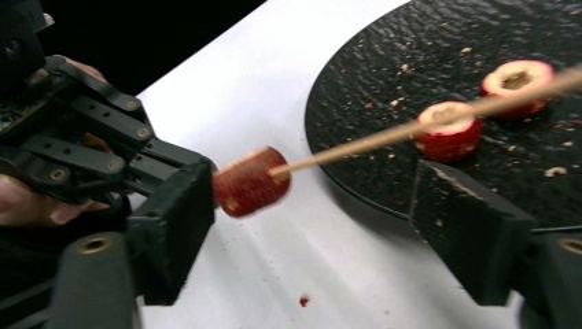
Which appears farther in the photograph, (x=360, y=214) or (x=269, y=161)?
(x=360, y=214)

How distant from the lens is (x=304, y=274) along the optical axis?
0.158 meters

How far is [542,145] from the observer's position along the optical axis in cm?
13.2

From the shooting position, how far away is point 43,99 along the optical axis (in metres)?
0.143

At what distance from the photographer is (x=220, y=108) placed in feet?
1.090

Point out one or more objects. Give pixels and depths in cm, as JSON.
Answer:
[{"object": "skewered fruit", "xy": [251, 181], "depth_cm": 11.2}]

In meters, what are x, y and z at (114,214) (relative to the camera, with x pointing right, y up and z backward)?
(-0.132, -0.038, -0.223)

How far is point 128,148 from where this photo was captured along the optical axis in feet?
0.504

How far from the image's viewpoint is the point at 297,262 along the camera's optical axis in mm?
165

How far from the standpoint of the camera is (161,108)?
42.3 centimetres

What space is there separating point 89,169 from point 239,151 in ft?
0.452

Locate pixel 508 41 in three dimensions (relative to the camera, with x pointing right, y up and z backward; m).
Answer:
(0.135, 0.076, -0.183)

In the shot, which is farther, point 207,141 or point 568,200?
point 207,141

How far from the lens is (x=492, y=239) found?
0.218 feet

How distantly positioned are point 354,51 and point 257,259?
0.174 metres

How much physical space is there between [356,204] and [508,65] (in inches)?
4.16

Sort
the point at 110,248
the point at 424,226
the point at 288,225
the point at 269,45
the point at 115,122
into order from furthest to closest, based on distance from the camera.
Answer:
the point at 269,45, the point at 288,225, the point at 115,122, the point at 424,226, the point at 110,248

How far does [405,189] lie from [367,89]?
0.315 feet
